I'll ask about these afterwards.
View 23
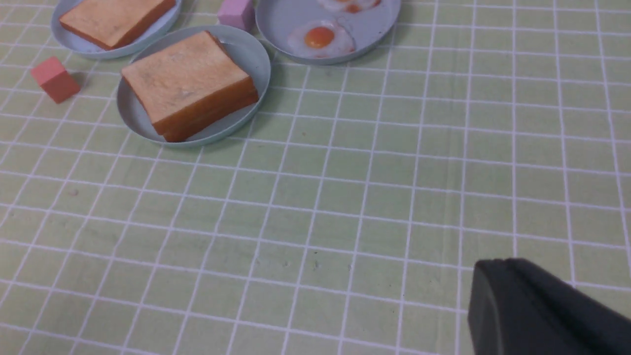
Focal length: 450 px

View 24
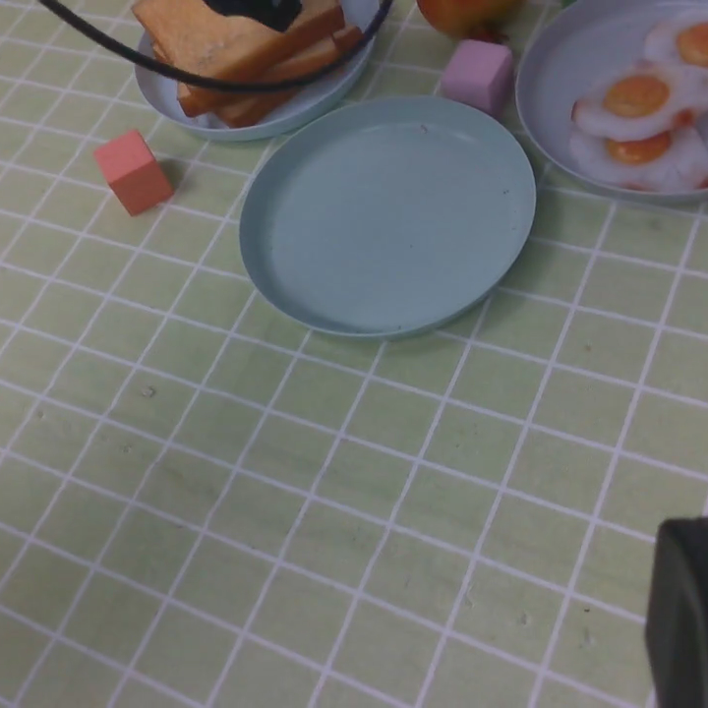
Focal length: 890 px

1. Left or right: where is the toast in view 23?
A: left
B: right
A
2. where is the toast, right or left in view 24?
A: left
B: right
A
